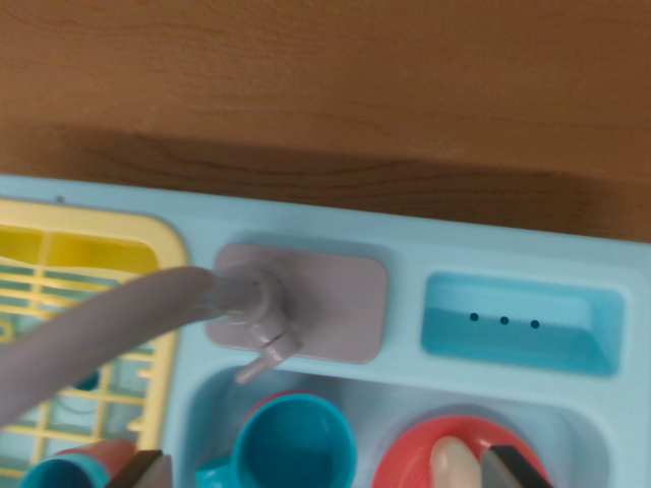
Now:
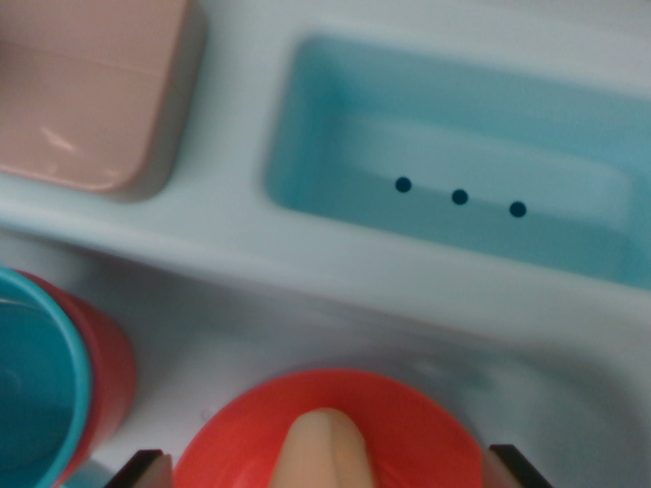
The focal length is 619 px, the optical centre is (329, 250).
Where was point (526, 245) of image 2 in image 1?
[541, 342]
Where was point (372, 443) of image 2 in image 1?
[475, 451]
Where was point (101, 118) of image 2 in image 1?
[360, 333]
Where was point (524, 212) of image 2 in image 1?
[538, 325]
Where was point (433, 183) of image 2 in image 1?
[490, 314]
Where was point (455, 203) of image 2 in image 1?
[502, 324]
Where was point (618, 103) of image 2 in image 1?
[576, 287]
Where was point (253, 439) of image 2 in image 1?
[413, 456]
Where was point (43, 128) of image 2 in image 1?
[337, 340]
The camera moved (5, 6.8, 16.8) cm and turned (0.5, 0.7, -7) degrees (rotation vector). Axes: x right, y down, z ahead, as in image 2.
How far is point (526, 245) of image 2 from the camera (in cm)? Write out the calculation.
Same point in image 1: (541, 342)
Lens distortion: small
Corrected for the turn = (541, 342) rotated by (-0.5, -0.7, 7) degrees = (520, 372)
Disparity in y = 372 - 245 = 127 px
Pixels from centre = 372 - 250 = 122 px
Depth = (focal length * move down - pixels from centre * move ahead) / disparity = (619 * 6.8 - 122 * 16.8) / 127 = (4209.2 - 2049.6) / 127 = 2159.6 / 127 = 17.0 cm
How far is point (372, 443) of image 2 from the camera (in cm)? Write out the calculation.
Same point in image 1: (475, 451)
Lens distortion: small
Corrected for the turn = (475, 451) rotated by (-0.5, -0.7, 7) degrees = (442, 472)
Disparity in x = 442 - 372 = 70 px
Pixels from centre = 442 - 329 = 113 px
Depth = (focal length * move right - pixels from centre * move ahead) / disparity = (619 * 5 - 113 * 16.8) / 70 = (3095 - 1898.4) / 70 = 1196.6 / 70 = 17.1 cm
